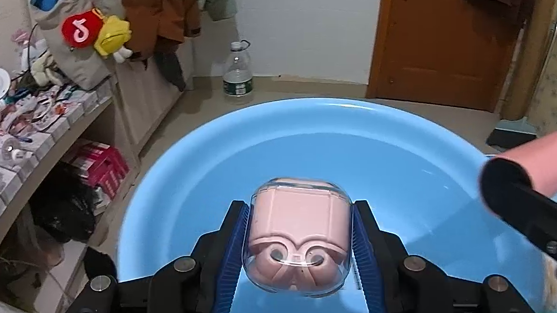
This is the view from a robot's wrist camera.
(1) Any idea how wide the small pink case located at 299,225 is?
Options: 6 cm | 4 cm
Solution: 4 cm
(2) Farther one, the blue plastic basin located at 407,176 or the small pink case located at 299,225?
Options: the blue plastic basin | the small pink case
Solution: the blue plastic basin
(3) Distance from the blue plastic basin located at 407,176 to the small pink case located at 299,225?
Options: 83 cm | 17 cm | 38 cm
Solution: 17 cm
